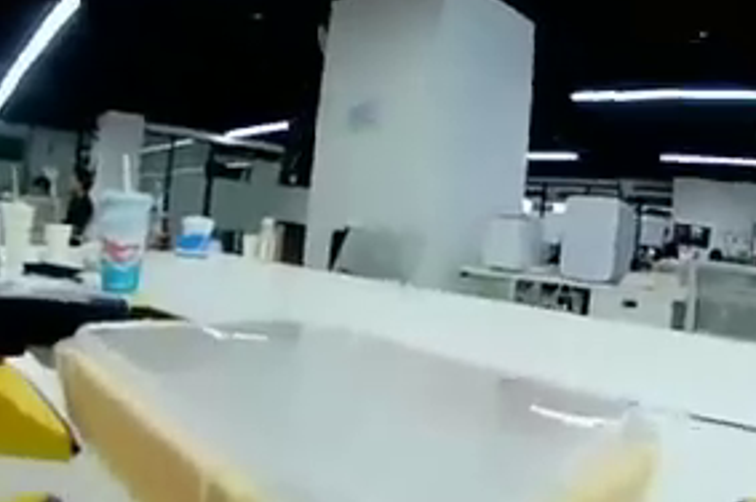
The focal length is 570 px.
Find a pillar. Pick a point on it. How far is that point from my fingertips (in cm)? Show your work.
Where the fingertips would meet: at (434, 494), depth ≈ 12.8 cm
Pillar: at (407, 68), depth ≈ 283.2 cm
Forward = object depth - fingertip depth = 283.2 - 12.8 = 270.4 cm
Right of the fingertips ≈ 9.5 cm
Down from the fingertips ≈ -108.7 cm
Total distance = √(forward² + right² + down²) = √(270.4² + 9.5² + (-108.7)²) = 291.6 cm
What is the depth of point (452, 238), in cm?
281.4
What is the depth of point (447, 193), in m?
2.776
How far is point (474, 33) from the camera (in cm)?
285.5
